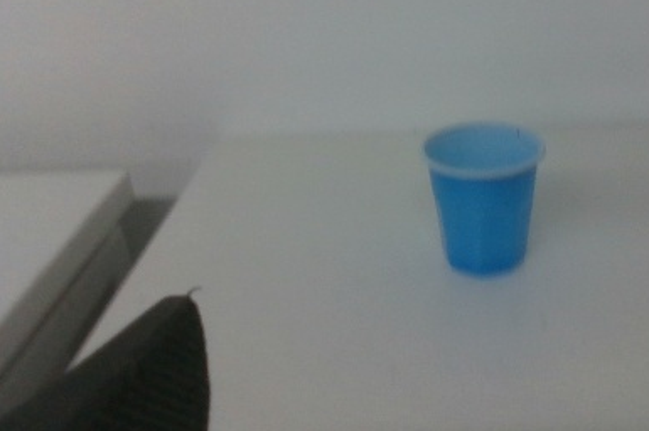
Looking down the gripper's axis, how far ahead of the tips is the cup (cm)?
32.5
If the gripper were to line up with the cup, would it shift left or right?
right
